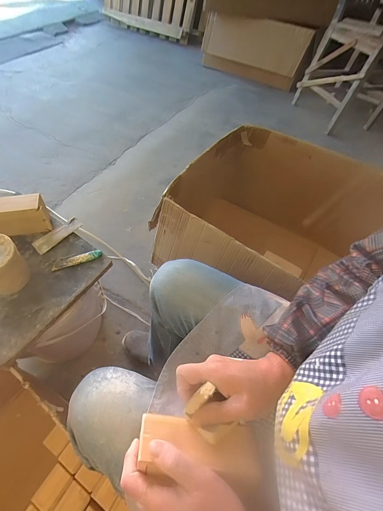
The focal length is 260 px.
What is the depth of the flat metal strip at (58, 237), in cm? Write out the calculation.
Edges: (35, 250), (80, 222)
True size across the line of sight: about 11.6 cm
Size in the image = sqrt((80 - 35)^2 + (250 - 222)^2) = 53 px
Depth = focal length * true size / size in the image = 260 * 11.6 / 53 = 56.9 cm
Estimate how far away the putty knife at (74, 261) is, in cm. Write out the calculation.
Edges: (52, 267), (102, 253)
True size across the line of sight: about 10.9 cm
Size in the image = sqrt((102 - 52)^2 + (267 - 253)^2) = 52 px
Depth = focal length * true size / size in the image = 260 * 10.9 / 52 = 54.5 cm
